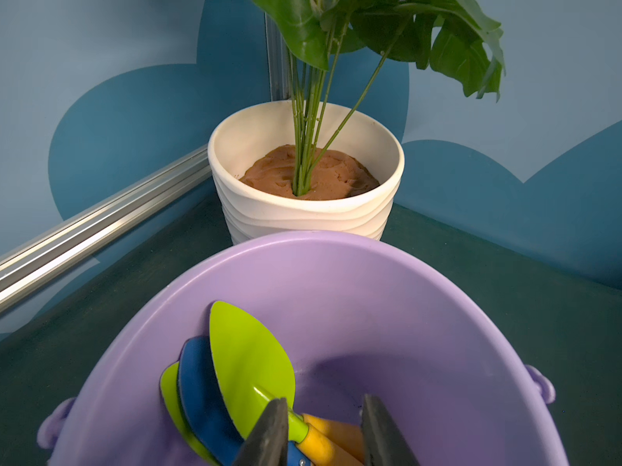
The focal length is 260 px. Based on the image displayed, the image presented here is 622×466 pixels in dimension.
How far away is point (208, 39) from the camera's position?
381 mm

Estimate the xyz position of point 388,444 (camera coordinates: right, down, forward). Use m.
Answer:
(0.020, 0.051, 0.063)

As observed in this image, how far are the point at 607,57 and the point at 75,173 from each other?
0.632 meters

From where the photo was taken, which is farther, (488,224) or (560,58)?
(488,224)

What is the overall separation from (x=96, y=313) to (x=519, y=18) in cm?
62.3

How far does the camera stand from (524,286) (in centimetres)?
37.1

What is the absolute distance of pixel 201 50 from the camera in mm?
377

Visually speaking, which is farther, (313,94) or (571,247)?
(571,247)

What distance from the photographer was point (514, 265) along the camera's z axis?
397 mm

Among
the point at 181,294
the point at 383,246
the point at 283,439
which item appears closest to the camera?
the point at 283,439

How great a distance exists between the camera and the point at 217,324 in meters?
0.158

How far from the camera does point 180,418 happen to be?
0.461 feet

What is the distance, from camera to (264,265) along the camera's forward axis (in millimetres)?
178

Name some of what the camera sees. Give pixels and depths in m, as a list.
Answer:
- lime-green plastic hand shovel [252, 362]: 0.162 m
- white ribbed plant pot [305, 218]: 0.218 m
- blue plastic shovel [200, 395]: 0.145 m
- lilac plastic bucket [361, 290]: 0.193 m

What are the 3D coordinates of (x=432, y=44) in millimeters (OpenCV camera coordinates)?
(137, -197, 302)

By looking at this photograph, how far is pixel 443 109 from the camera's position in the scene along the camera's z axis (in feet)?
1.408

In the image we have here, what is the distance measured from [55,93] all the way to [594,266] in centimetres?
78.0

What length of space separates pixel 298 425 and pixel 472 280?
326 millimetres
